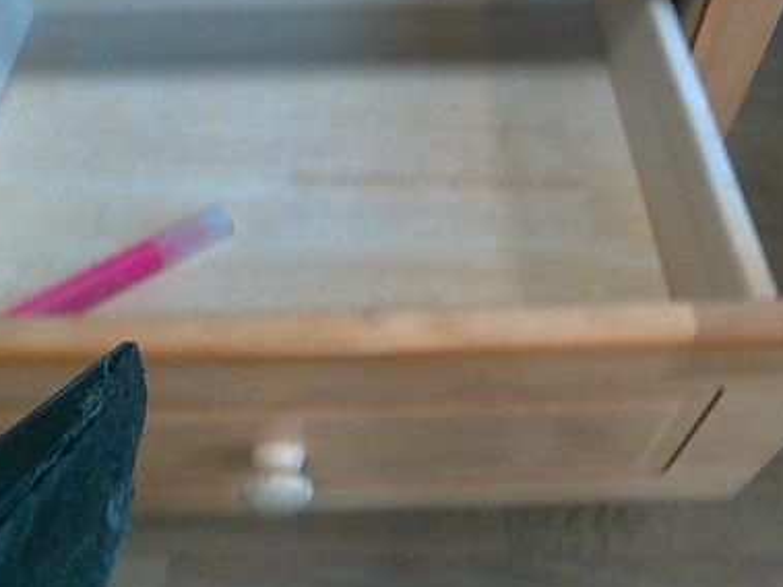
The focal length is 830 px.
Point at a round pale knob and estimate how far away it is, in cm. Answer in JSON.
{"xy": [279, 488], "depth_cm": 26.9}
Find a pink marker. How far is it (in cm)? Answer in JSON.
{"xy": [197, 232], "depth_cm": 37.6}
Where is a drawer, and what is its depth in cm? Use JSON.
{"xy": [490, 288], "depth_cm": 36.7}
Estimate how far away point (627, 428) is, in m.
0.28
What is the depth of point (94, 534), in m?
0.09
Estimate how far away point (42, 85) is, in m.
0.44
